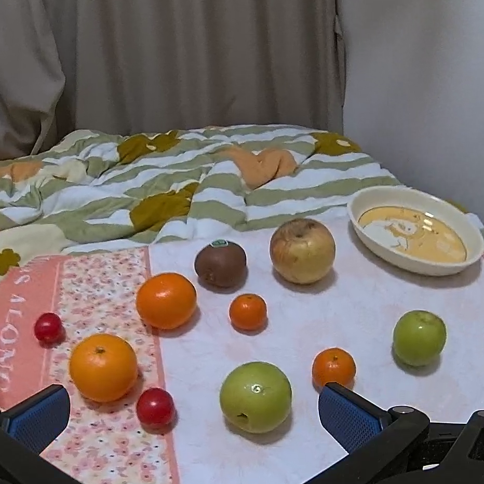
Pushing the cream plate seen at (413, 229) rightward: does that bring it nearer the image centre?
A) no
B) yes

A) no

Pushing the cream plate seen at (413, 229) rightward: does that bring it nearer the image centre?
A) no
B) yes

A) no

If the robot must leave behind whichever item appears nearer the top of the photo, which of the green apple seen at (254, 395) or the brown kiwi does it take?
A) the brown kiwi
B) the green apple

B) the green apple

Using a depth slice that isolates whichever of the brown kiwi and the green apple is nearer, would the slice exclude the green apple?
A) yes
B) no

B) no

